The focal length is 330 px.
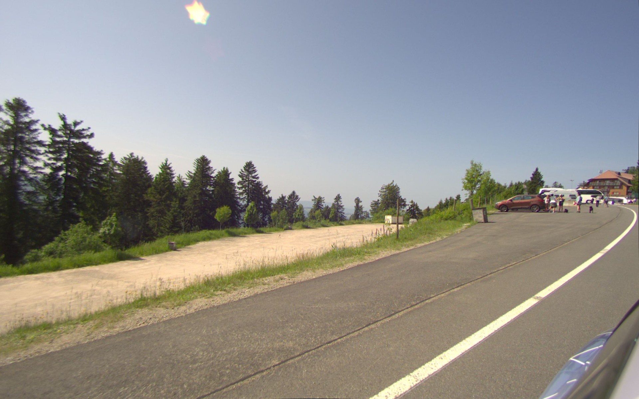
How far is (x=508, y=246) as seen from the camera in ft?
33.1

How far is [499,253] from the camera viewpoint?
884 cm

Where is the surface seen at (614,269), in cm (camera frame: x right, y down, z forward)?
(617, 146, 681)

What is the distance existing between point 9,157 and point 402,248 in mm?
56361

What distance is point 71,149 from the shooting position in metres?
49.4

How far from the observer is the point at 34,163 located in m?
50.0

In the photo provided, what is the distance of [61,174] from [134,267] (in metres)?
30.8

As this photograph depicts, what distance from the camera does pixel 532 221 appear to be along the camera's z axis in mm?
20056

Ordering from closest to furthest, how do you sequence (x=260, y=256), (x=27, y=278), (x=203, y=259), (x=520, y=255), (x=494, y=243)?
1. (x=520, y=255)
2. (x=494, y=243)
3. (x=27, y=278)
4. (x=203, y=259)
5. (x=260, y=256)

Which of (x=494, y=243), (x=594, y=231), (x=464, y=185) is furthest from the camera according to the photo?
(x=464, y=185)

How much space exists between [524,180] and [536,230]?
66331 mm

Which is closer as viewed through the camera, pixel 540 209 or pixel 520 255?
pixel 520 255

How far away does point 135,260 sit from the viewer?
32948 mm

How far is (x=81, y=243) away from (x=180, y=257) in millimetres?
9806

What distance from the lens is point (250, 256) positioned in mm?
37579

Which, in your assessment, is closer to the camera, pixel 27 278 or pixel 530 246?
pixel 530 246

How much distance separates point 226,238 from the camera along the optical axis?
170ft

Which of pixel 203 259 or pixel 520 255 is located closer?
pixel 520 255

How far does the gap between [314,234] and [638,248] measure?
54.5 meters

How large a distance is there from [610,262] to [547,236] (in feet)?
16.6

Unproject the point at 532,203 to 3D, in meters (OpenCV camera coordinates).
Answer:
(20.57, 0.70, 31.31)

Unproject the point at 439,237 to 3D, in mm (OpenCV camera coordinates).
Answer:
(4999, 1630, 13260)

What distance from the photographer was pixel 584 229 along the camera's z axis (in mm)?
14668
